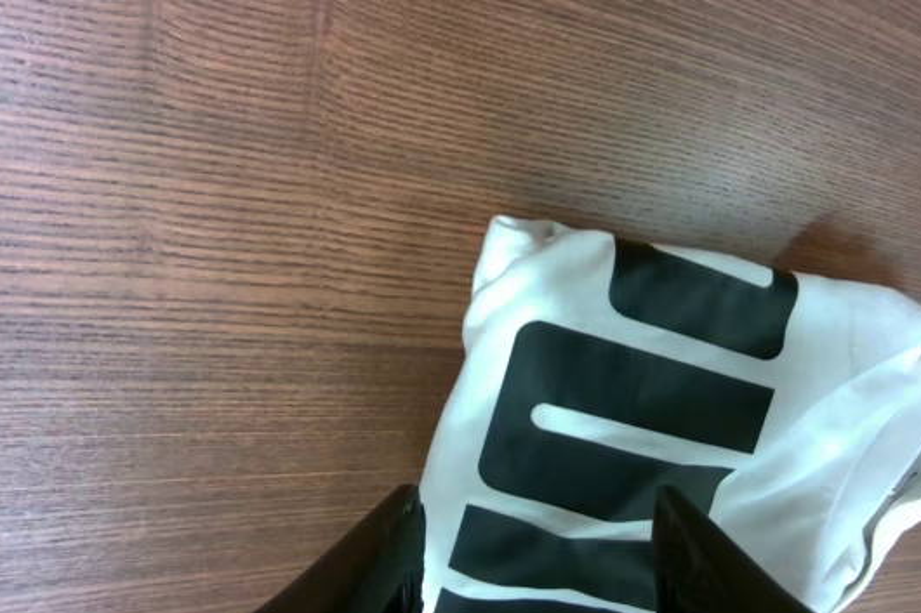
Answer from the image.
how much further forward from the jaw tips to the T-shirt at column 772, row 389
Answer in centimetres. No need to be exact.

Roughly 8 centimetres ahead of the tips.

